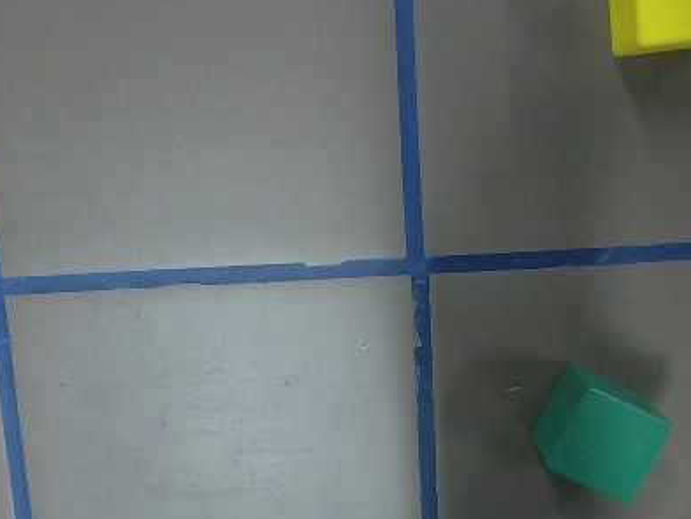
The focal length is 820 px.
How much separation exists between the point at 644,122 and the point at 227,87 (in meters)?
0.225

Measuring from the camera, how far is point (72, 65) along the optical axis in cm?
44.7

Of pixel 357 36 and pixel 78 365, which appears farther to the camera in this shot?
pixel 78 365

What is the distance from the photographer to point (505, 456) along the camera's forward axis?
46.8 centimetres

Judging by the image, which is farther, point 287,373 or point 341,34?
point 287,373

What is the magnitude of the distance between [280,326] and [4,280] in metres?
0.157

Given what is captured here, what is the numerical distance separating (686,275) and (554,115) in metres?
0.116

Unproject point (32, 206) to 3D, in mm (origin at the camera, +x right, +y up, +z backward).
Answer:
(-173, 29, -459)

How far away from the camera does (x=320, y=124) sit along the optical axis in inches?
17.52

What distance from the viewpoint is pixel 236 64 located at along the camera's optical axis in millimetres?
442

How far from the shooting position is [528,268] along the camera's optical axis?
45.1 centimetres

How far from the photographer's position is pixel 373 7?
0.435 meters

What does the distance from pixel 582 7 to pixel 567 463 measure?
0.782 ft

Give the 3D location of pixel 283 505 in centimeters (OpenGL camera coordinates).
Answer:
(-3.6, -14.5, -47.9)

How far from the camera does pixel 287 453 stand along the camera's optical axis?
1.553ft

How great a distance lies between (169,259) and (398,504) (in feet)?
0.635

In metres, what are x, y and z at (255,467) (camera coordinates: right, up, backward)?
(-0.052, -0.121, -0.476)

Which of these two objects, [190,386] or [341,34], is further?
[190,386]

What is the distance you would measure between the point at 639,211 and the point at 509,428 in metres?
0.142

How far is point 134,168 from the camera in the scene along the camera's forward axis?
1.487 ft

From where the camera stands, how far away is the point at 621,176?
441mm
